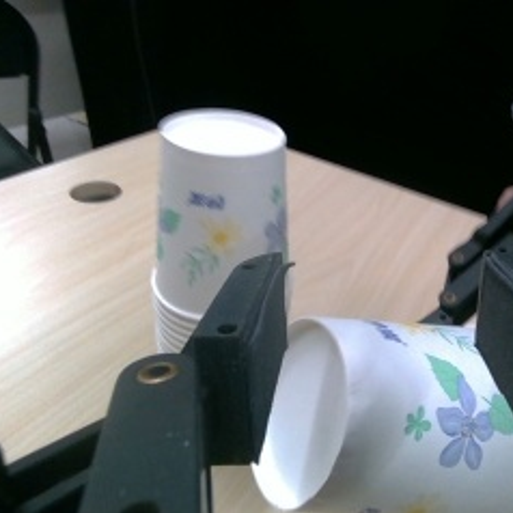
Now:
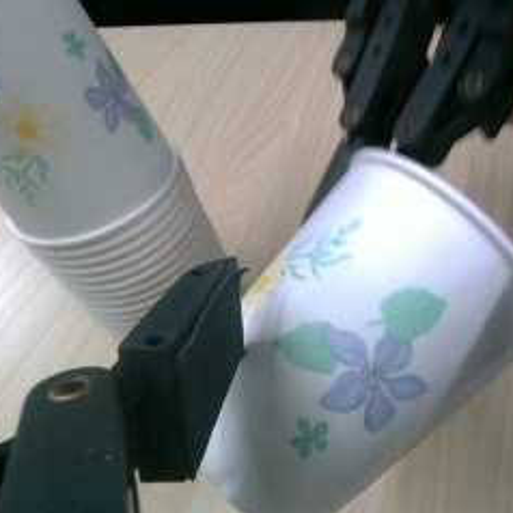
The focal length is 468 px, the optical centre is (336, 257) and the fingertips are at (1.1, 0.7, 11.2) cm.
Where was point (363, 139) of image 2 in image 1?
[451, 318]
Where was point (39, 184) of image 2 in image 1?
[205, 273]
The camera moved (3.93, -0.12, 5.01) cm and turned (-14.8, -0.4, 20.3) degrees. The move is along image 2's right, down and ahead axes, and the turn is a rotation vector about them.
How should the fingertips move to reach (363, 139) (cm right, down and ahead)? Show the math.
Same point in image 1: (451, 318)
Lens distortion: small
Without the rotation = (451, 318) rotated by (14.8, 0.4, -20.3) degrees = (448, 154)
Disparity in x = 448 - 363 = 85 px
Pixels from centre = 448 - 336 = 112 px
Depth = (focal length · move right - pixels from centre · move ahead) / disparity = (468 · 3.93 - 112 · 5.01) / 85 = (1839.24 - 561.12) / 85 = 1278.12 / 85 = 15.0 cm
Right of the camera = (x - centre x) · depth / focal length = (363 - 336) · 15.0 / 468 = 0.9 cm
Down from the camera = (y - centre y) · depth / focal length = (139 - 257) · 15.0 / 468 = -3.8 cm
From the fingertips = (right, down, depth) - fingertips = (0.9, -3.8, 15.0) - (1.1, 0.7, 11.2) = (-0.2, -4.5, 3.8) cm
Between the fingers? no
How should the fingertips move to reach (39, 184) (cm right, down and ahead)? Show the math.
Same point in image 1: (205, 273)
Lens distortion: small
Without the rotation = (205, 273) rotated by (14.8, 0.4, -20.3) degrees = (199, 198)
Disparity in x = 199 - 39 = 160 px
Pixels from centre = 199 - 336 = -137 px
Depth = (focal length · move right - pixels from centre · move ahead) / disparity = (468 · 3.93 - (-137) · 5.01) / 160 = (1839.24 - (-686.37)) / 160 = 2525.61 / 160 = 15.8 cm
Right of the camera = (x - centre x) · depth / focal length = (39 - 336) · 15.8 / 468 = -10.0 cm
Down from the camera = (y - centre y) · depth / focal length = (184 - 257) · 15.8 / 468 = -2.5 cm
From the fingertips = (right, down, depth) - fingertips = (-10.0, -2.5, 15.8) - (1.1, 0.7, 11.2) = (-11.1, -3.2, 4.6) cm
Between the fingers? no
